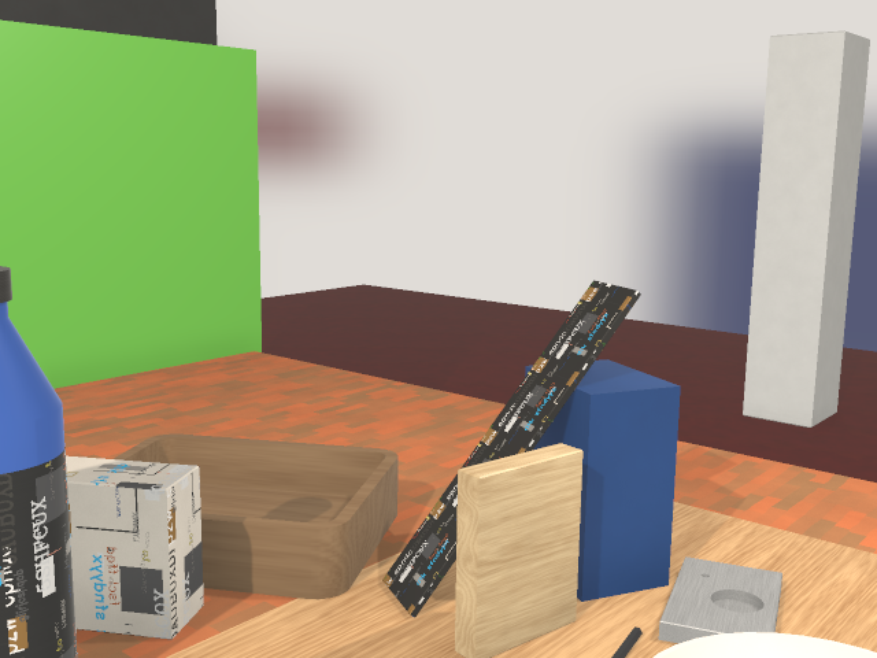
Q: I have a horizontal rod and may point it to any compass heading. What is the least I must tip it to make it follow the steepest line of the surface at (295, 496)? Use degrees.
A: 2
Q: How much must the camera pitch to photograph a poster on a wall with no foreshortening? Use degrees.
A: 10
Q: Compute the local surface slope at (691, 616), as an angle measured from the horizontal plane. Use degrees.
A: 0
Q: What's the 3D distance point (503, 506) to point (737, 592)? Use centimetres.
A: 16.3
